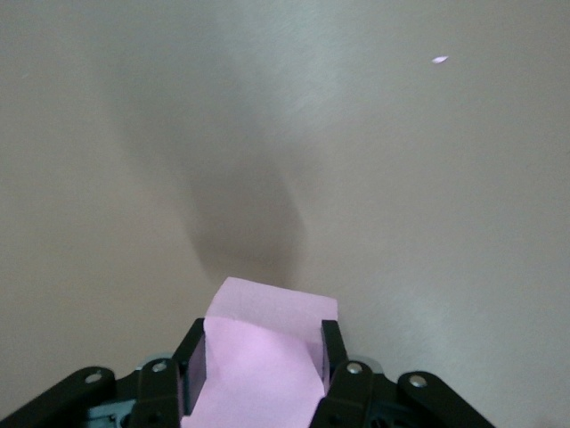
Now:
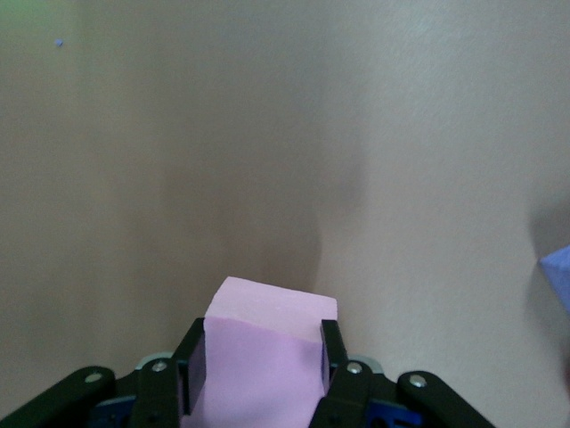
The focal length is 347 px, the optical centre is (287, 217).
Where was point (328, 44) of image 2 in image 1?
[70, 344]
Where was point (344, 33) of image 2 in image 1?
[77, 332]
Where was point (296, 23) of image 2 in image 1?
[39, 335]
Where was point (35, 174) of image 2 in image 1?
out of view
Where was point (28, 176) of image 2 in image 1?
out of view
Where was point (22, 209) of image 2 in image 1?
out of view
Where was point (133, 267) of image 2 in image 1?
out of view
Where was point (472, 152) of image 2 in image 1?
hidden
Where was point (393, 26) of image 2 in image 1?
[108, 317]
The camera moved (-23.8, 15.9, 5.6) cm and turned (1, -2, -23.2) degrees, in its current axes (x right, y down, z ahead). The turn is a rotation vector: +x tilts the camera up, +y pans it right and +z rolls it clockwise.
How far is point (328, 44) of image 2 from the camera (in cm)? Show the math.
Match in image 1: (70, 344)
Lens distortion: small
Without the rotation = (70, 344) rotated by (-1, 2, 23.2) degrees = (53, 256)
Disparity in x = 53 - 328 = -275 px
Pixels from centre = 53 - 287 = -234 px
Depth = (focal length * move right - pixels from centre * move ahead) / disparity = (347 * (-23.8) - (-234) * 5.6) / (-275) = (-8258.6 - (-1310.4)) / (-275) = -6948.2 / (-275) = 25.3 cm
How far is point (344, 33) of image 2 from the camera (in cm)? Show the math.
Match in image 1: (77, 332)
Lens distortion: small
Without the rotation = (77, 332) rotated by (-1, 2, 23.2) degrees = (64, 248)
Disparity in x = 64 - 344 = -280 px
Pixels from centre = 64 - 287 = -223 px
Depth = (focal length * move right - pixels from centre * move ahead) / disparity = (347 * (-23.8) - (-223) * 5.6) / (-280) = (-8258.6 - (-1248.8)) / (-280) = -7009.8 / (-280) = 25.0 cm
